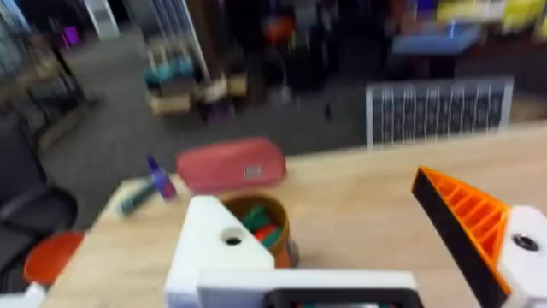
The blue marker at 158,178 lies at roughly 26.8 inches from the camera.
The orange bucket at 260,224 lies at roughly 18.8 inches from the camera.
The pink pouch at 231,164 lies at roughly 25.4 inches from the camera.
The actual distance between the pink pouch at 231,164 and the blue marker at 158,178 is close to 6.7 inches.
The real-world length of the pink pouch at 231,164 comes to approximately 9.2 inches.
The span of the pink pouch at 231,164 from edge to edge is 4.1 inches.
